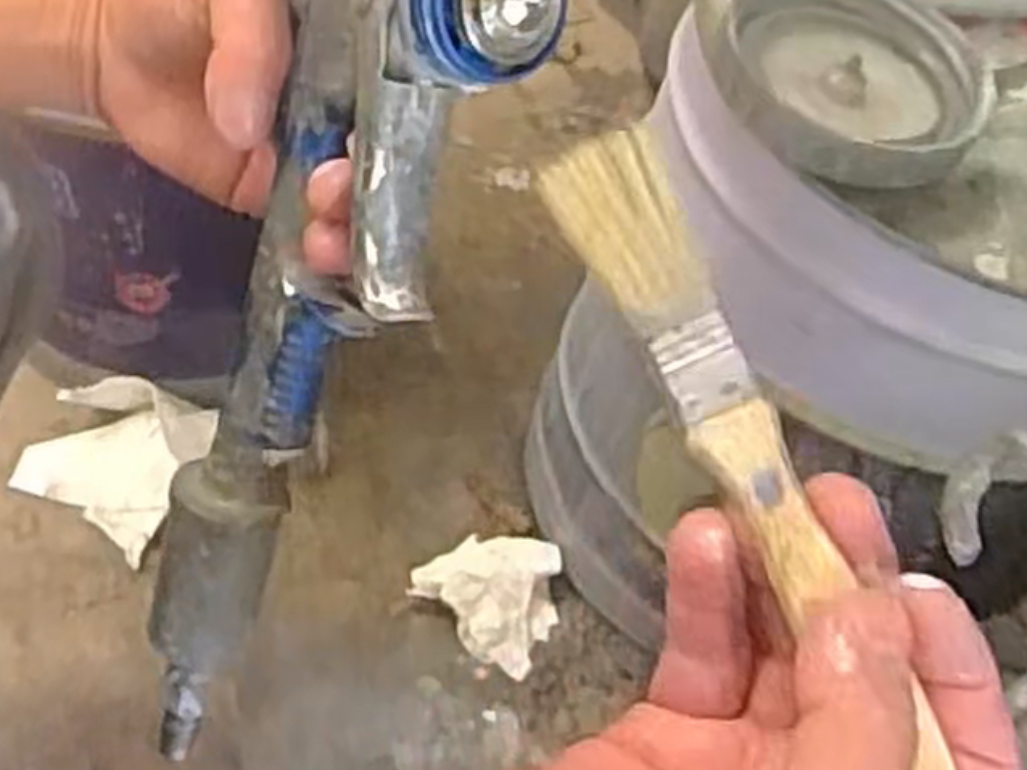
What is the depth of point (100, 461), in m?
0.75
